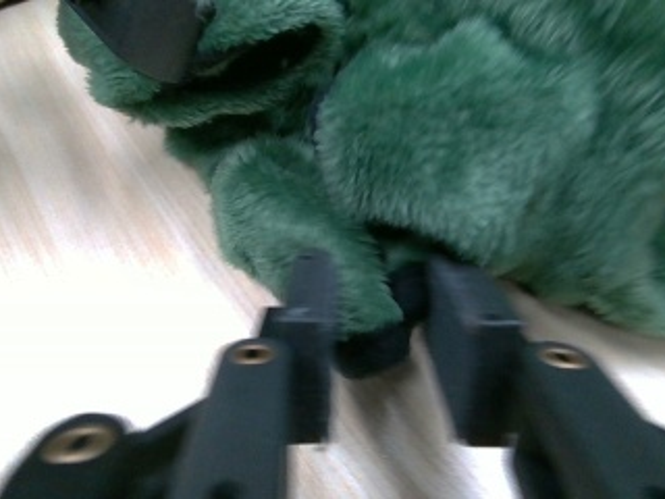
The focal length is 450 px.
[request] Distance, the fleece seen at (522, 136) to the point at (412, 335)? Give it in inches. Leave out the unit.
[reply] 2.0
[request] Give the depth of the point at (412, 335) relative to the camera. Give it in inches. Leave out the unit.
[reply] 3.9
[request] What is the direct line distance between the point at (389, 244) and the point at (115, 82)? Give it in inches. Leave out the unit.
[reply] 3.4
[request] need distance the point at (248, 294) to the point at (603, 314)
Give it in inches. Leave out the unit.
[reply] 3.7
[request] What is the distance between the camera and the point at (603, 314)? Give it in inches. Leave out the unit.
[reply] 4.2
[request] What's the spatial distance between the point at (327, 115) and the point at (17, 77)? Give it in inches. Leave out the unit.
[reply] 7.6
